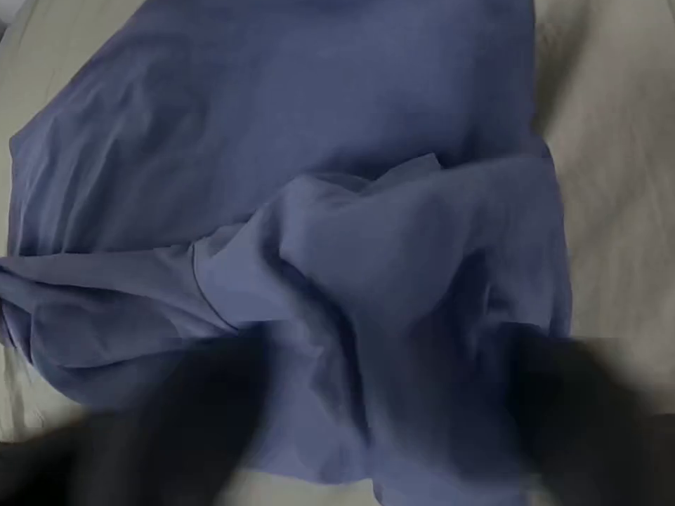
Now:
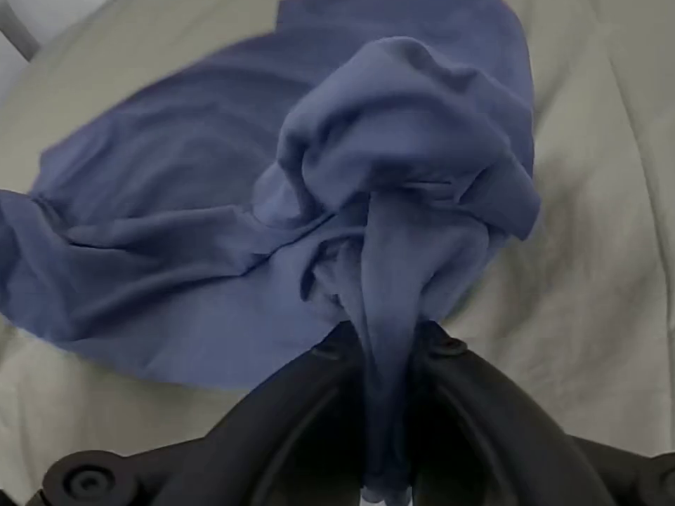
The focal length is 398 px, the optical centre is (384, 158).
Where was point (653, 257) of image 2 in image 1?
out of view
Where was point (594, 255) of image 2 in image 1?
[631, 328]
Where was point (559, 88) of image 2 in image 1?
[585, 31]
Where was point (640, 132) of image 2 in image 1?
out of view
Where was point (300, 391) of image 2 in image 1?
on the gripper
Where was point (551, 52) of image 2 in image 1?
out of view
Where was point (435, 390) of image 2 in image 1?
on the gripper
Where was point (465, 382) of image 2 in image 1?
on the gripper
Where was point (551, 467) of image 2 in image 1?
on the gripper
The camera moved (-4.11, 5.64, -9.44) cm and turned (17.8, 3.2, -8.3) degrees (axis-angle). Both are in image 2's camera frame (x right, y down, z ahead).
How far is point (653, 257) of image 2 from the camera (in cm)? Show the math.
Same point in image 1: out of view, so can't triangulate
Depth ≈ 18.0 cm
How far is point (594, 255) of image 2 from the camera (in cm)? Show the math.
Same point in image 1: (631, 328)
Lens distortion: too large to triangulate
Depth ≈ 19.3 cm
